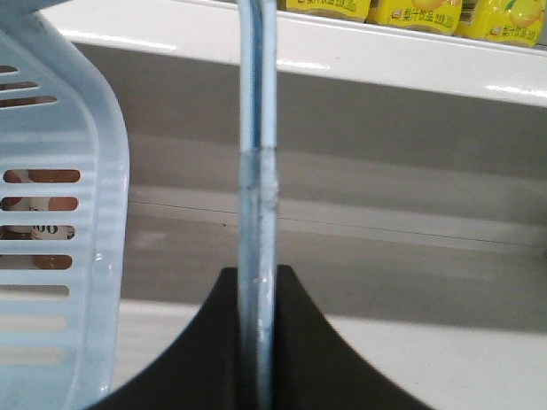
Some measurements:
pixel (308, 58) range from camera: 24.6 cm.
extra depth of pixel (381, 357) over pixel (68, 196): 20.2 cm.
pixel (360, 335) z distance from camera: 47.5 cm.
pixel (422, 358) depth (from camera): 45.8 cm.
